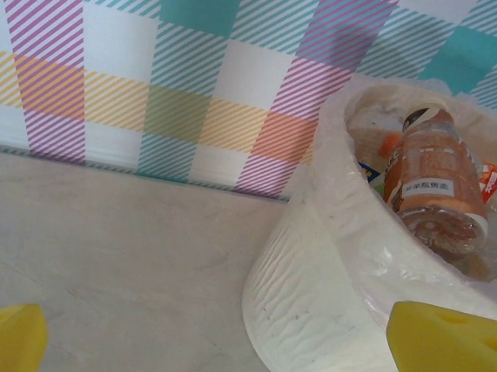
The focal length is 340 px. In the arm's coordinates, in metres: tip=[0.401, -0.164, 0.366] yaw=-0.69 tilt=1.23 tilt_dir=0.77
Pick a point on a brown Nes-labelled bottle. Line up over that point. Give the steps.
Brown Nes-labelled bottle: pixel (432, 187)
Where the gripper would land: below the picture
Error right in the picture ≈ 0.144 m
Error up in the picture ≈ 0.106 m
Picture right, in the arm's axes = (cos(yaw), sin(yaw)) = (cos(-0.69), sin(-0.69)) = (0.771, -0.637)
Picture up, in the arm's axes = (-sin(yaw), cos(yaw)) = (0.637, 0.771)
Move = error right * picture right + error up * picture up = 0.144 * (0.771, -0.637) + 0.106 * (0.637, 0.771) = (0.179, -0.010) m
Target = tip + move = (0.401, -0.164) + (0.179, -0.010) = (0.580, -0.174) m
Length of the move = sqrt(0.179^2 + (-0.010)^2) = 0.179 m
Lined up already (within 0.02 m)? 0.179 >= 0.02, so no
